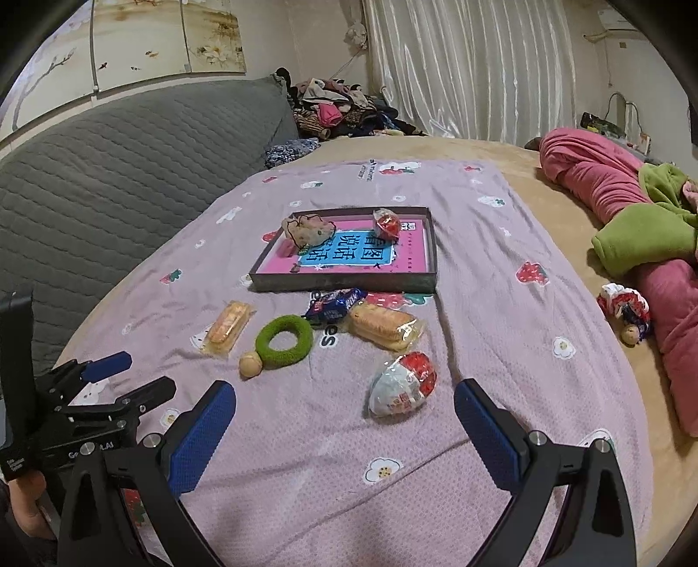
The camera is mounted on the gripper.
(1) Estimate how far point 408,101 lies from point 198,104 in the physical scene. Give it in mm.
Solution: approximately 1921 mm
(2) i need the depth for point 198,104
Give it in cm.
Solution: approximately 76.9 cm
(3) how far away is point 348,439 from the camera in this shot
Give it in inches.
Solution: approximately 8.9 in
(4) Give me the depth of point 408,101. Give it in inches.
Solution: approximately 74.0 in
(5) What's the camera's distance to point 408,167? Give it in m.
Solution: approximately 0.813 m
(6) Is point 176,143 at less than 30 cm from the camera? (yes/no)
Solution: no
